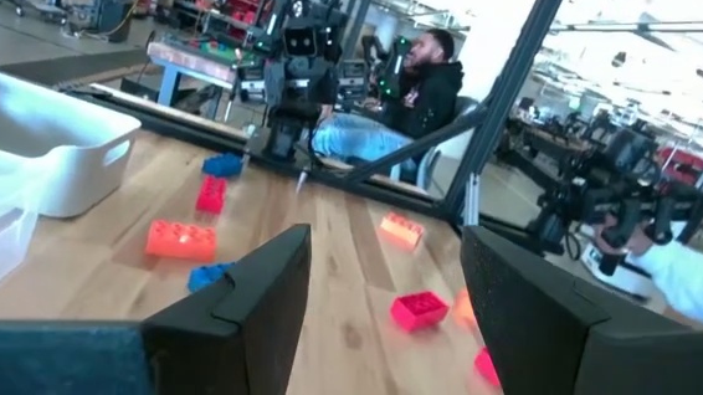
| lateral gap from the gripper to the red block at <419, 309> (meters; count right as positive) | 0.057 |
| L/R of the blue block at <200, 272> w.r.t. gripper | left |
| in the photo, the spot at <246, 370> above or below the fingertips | below |
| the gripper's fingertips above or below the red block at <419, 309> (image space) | above |
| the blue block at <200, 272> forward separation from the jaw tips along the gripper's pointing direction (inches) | 8.5 |
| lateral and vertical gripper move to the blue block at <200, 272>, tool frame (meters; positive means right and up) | -0.153, -0.153 |
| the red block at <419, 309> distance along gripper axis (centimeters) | 26.4 |
